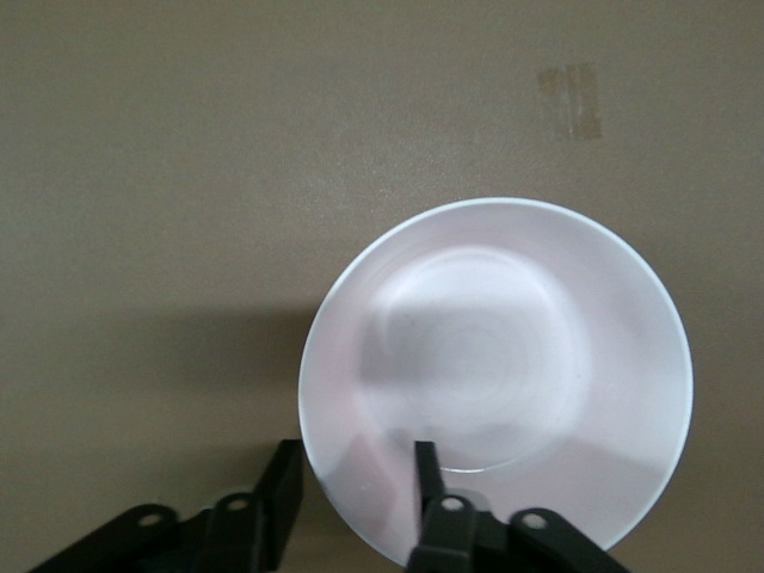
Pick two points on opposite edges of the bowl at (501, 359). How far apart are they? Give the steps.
True span ≈ 12.0 cm
Edges: (298, 391), (691, 363)
Span in pixels = sqrt((691 - 298)^2 + (391 - 363)^2) = 394 px
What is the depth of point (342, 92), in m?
0.174
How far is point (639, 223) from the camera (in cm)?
18.0
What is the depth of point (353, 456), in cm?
15.4
